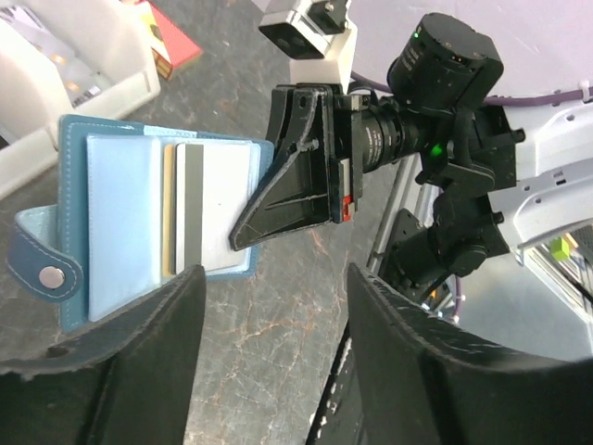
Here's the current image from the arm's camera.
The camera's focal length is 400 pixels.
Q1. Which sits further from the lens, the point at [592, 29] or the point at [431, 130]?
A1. point at [592, 29]

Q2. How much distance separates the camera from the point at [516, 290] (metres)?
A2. 0.71

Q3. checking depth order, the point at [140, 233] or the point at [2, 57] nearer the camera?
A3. point at [140, 233]

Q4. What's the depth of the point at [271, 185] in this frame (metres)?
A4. 0.28

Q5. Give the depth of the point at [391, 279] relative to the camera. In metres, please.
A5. 0.52

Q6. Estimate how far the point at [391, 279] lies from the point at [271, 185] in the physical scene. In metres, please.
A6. 0.29

